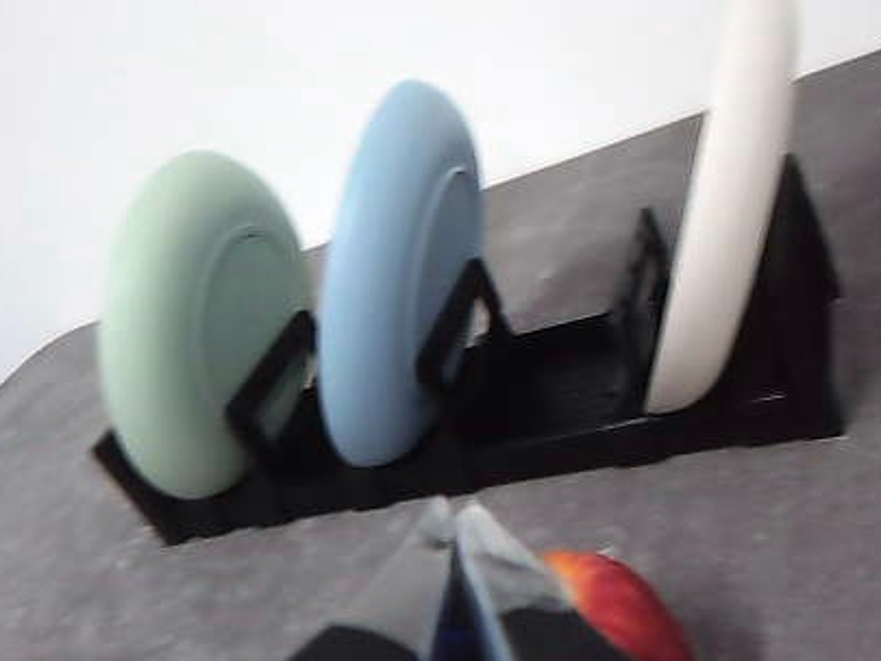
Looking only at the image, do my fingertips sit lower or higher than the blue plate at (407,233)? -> lower
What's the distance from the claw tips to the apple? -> 18.6 centimetres
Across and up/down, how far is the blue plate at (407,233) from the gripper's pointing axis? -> left: 2.0 centimetres / down: 3.6 centimetres
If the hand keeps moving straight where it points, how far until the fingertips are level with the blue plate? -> 29.5 centimetres
